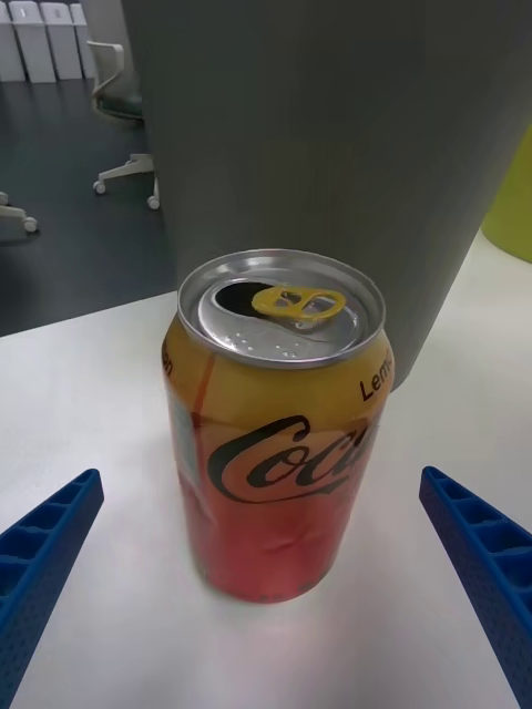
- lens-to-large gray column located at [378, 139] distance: 150 millimeters
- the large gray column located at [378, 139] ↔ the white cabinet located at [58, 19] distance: 5299 millimeters
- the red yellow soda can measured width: 59 millimeters
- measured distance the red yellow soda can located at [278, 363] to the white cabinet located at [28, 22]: 5406 millimeters
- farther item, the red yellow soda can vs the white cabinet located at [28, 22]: the white cabinet
